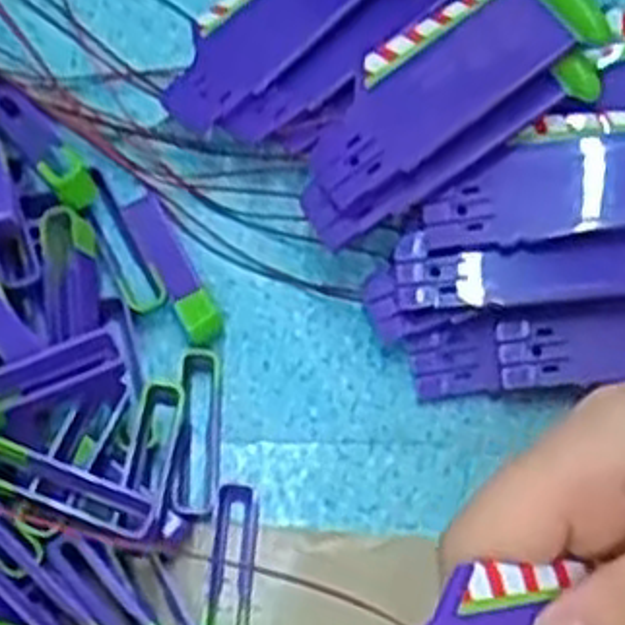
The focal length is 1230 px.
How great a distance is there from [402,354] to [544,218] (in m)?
0.055

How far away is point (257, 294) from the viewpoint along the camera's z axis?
364 mm

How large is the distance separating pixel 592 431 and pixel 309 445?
116 mm

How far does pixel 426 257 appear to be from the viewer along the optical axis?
0.352 metres

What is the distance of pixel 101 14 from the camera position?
1.307 ft

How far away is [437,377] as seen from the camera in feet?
1.157

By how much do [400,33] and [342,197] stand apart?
0.049 m

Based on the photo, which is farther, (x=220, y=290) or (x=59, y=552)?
(x=220, y=290)

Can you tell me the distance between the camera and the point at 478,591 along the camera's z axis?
0.250 m

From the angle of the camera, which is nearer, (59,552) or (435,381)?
(59,552)

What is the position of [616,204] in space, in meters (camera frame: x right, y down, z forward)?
(0.085, -0.030, 0.348)

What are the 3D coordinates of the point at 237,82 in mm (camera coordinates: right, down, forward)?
(-21, -66, 375)

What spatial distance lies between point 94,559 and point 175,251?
0.303 feet

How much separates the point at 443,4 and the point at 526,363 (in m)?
0.105

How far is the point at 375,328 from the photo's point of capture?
0.359m

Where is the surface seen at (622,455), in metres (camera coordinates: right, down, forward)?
(0.063, 0.029, 0.246)

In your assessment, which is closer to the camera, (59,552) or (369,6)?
(59,552)

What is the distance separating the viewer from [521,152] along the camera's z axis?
1.159 ft

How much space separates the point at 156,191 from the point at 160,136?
0.060 ft

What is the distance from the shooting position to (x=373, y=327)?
35.9cm

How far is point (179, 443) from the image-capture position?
1.129 feet
